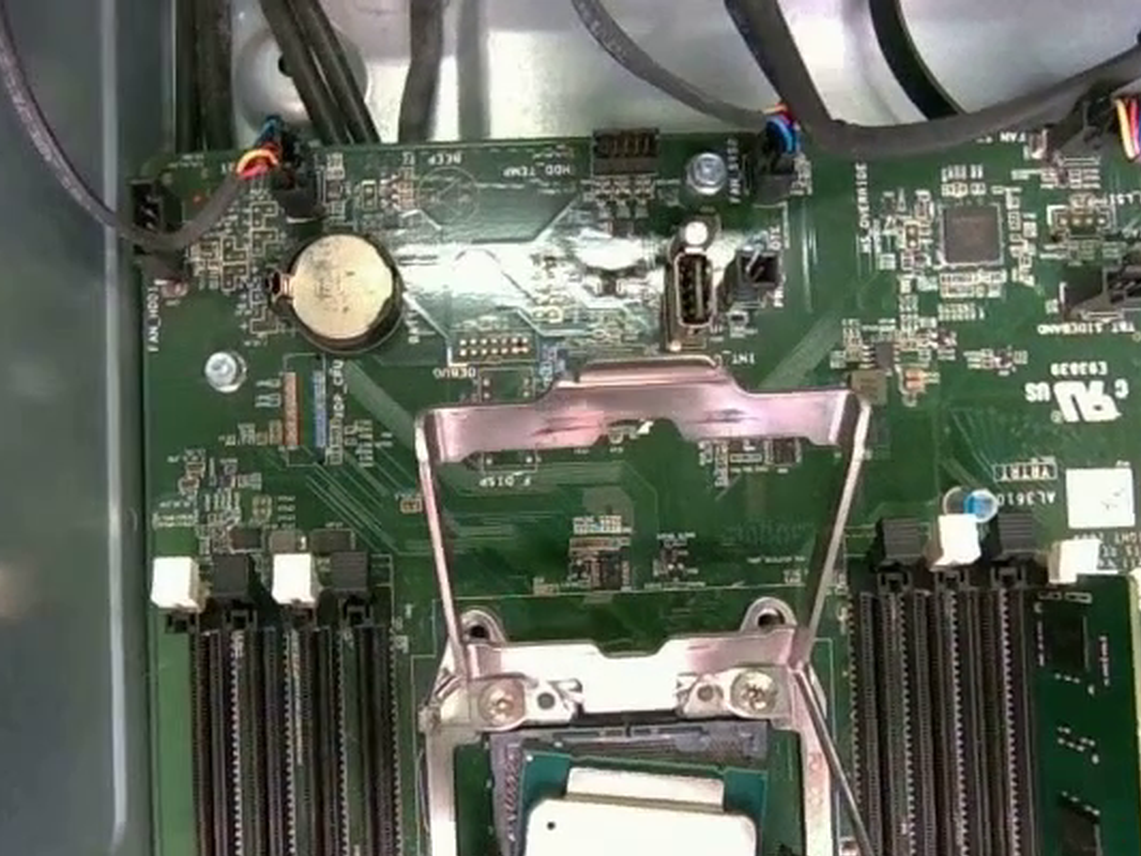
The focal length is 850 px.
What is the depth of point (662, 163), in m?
0.165
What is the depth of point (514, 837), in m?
0.154
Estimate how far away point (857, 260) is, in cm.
16.5
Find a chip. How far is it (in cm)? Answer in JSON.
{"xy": [970, 230], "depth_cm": 16.5}
